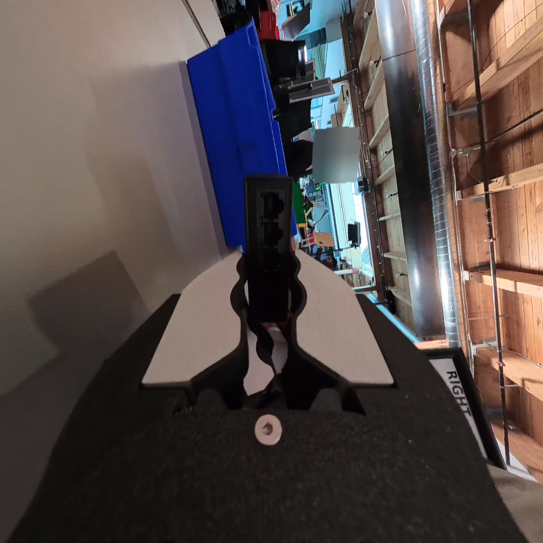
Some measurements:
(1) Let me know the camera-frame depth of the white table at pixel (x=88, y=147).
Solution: Roughly 14.6 centimetres from the viewpoint.
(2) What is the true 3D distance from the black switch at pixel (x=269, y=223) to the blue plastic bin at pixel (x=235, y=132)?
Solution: Straight line: 26.3 centimetres.
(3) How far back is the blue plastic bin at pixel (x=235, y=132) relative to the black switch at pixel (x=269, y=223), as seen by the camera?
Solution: by 19.6 centimetres
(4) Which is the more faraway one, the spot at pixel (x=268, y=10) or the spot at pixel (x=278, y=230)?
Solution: The spot at pixel (x=268, y=10) is the farther one.
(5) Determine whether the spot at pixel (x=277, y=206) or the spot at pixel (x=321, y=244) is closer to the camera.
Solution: The spot at pixel (x=277, y=206) is the nearer one.
